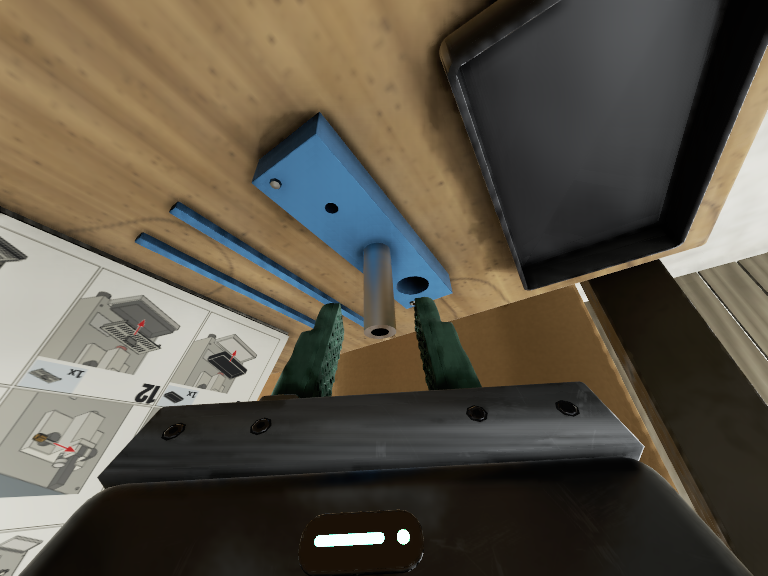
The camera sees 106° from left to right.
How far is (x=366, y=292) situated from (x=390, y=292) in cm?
1.4

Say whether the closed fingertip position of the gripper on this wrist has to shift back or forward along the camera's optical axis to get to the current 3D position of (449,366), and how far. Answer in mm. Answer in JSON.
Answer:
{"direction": "back", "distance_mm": 62}

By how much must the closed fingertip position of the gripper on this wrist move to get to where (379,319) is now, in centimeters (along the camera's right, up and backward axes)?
(0.1, -0.1, 1.0)

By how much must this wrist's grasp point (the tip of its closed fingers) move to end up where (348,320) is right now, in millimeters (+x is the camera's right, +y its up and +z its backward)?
(-36, -20, -150)

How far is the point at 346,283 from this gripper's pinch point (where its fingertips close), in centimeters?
9.8

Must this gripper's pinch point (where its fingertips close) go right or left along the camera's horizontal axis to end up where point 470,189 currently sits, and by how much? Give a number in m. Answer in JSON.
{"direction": "right", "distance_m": 0.056}

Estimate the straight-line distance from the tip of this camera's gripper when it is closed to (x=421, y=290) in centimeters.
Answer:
8.1

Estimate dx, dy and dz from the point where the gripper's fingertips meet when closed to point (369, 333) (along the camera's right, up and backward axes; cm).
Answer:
(-0.5, -0.9, 0.4)

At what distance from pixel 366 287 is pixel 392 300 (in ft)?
0.06

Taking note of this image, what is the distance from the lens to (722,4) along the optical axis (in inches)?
4.20

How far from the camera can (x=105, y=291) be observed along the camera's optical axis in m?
0.21

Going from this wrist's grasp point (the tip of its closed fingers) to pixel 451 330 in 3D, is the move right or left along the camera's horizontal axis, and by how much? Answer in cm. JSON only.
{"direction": "right", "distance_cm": 3.2}

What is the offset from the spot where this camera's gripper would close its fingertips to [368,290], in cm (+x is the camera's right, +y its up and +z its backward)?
(-0.6, 1.4, -0.3)

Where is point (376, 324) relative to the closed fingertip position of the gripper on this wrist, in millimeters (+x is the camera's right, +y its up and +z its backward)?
(-1, -3, 12)

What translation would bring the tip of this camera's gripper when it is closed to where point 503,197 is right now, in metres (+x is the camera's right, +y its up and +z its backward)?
(0.077, 0.072, -0.015)

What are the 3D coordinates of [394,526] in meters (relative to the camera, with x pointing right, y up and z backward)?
(0.002, -0.038, -0.046)

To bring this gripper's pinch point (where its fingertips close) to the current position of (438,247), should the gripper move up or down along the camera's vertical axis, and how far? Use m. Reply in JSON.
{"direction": "up", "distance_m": 0.047}

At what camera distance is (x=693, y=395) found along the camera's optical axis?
0.22 metres

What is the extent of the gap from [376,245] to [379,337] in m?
0.06

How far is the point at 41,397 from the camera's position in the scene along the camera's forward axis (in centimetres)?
19.1
